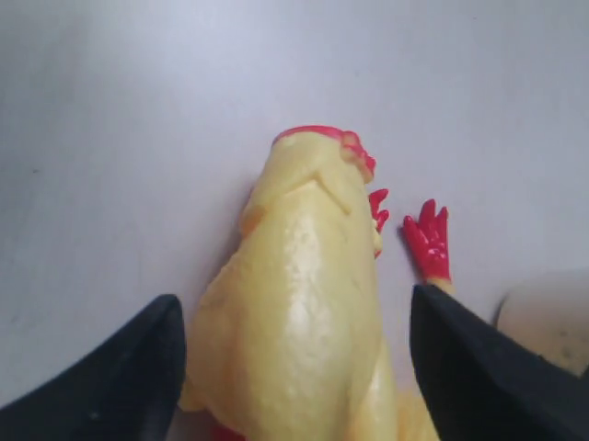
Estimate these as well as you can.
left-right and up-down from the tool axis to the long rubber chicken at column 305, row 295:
0.2 cm to the right, 0.3 cm up
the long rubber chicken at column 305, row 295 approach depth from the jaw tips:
1.1 cm
